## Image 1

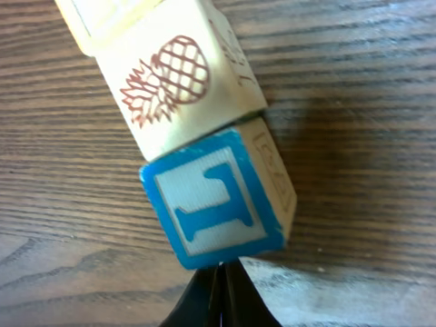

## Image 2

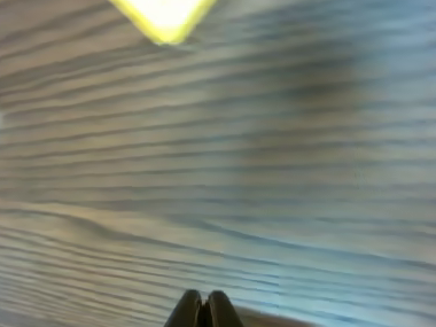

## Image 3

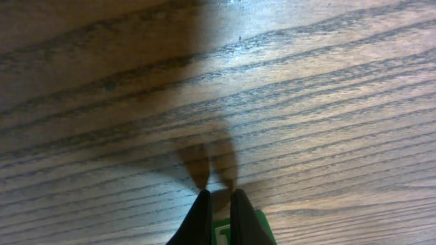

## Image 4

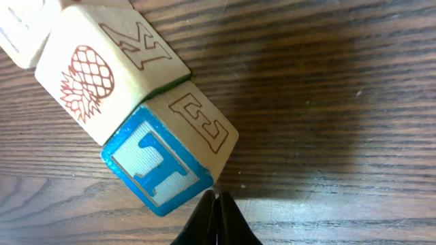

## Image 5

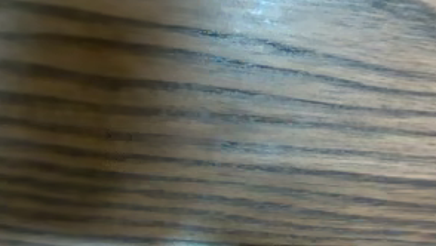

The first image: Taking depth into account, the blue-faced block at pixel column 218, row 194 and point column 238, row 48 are 4.3 cm apart.
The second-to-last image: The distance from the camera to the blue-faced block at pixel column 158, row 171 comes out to 7.0 cm.
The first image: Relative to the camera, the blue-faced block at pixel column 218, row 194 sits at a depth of 7.0 cm.
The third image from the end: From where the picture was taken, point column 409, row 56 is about 8.5 cm away.
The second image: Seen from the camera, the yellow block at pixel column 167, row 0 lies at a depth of 12.1 cm.
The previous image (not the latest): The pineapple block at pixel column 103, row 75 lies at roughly 6.4 cm from the camera.
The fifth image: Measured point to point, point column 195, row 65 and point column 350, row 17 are 3.5 cm apart.
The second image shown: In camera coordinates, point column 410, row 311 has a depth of 15.3 cm.
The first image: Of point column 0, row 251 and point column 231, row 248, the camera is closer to point column 231, row 248.
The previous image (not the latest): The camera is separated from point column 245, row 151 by 9.0 cm.
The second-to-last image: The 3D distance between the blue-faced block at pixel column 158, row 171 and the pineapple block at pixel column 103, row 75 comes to 3.3 cm.
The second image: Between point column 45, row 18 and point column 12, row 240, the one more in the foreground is point column 45, row 18.
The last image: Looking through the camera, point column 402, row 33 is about 10.7 cm away.
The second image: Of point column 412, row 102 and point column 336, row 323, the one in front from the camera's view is point column 412, row 102.
